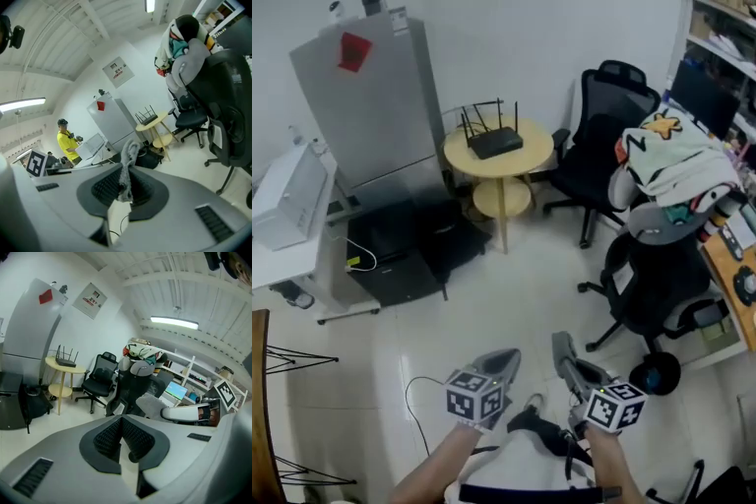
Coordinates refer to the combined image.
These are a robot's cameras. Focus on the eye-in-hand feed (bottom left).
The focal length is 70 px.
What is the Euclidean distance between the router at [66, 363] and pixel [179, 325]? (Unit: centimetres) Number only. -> 328.9
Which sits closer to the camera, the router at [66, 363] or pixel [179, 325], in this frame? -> router at [66, 363]
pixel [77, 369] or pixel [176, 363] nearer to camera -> pixel [77, 369]
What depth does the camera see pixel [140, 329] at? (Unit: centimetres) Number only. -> 289.5
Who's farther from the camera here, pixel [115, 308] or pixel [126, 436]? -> pixel [115, 308]
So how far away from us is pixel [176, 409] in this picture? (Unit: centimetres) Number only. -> 13.4
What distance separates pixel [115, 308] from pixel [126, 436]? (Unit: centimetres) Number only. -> 216.9
